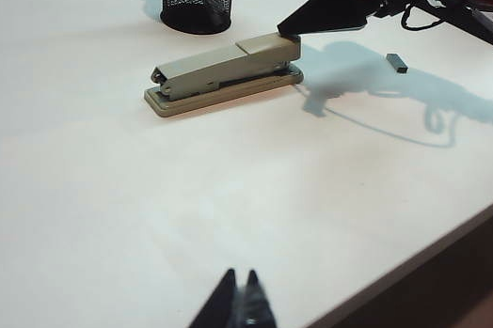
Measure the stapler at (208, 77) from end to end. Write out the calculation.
Actual span ≈ 15.4 cm
Edges: (145, 94), (299, 54)
Apparent span = √((299 − 145)² + (94 − 54)²) = 159 px
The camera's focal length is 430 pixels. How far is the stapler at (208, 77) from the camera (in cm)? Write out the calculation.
Distance from the camera = focal length × actual span ÷ apparent span = 430 × 15.4 ÷ 159 = 41.6 cm
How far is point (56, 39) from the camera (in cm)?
42.9
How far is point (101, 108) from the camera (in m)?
0.353
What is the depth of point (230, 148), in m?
0.338
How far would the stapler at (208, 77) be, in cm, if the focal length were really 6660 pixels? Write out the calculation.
Distance from the camera = focal length × actual span ÷ apparent span = 6660 × 15.4 ÷ 159 = 645.1 cm
